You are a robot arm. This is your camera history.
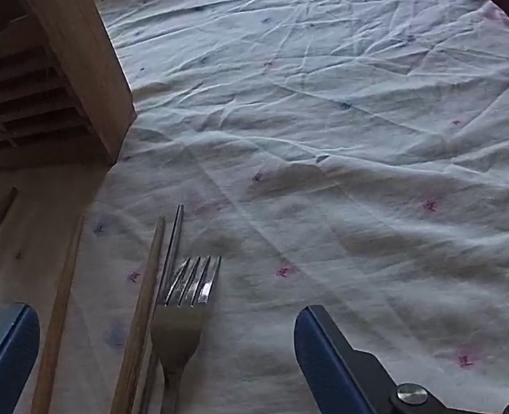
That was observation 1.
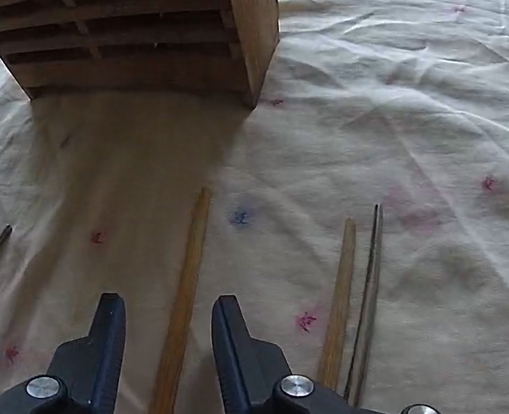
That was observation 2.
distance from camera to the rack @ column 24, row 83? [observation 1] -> That's 22.9 cm.
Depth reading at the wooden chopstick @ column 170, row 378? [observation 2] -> I'd estimate 12.3 cm.
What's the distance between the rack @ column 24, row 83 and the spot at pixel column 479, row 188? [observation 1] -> 26.9 cm or so.
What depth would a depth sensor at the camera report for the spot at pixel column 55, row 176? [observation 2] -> I'd say 17.9 cm.
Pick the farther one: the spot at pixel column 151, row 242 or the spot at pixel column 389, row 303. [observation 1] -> The spot at pixel column 151, row 242 is farther.
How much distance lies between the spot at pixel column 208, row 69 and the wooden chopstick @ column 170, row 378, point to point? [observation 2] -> About 12.4 cm.
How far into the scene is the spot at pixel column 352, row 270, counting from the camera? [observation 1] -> The depth is 18.8 cm.
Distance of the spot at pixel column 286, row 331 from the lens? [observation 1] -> The camera is 17.5 cm from the spot at pixel column 286, row 331.
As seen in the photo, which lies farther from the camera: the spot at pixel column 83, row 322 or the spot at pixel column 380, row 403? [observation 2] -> The spot at pixel column 83, row 322.
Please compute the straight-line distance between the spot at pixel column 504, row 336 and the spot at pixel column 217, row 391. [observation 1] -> ~12.3 cm
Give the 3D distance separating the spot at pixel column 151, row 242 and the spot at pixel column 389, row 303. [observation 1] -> Roughly 12.4 cm.
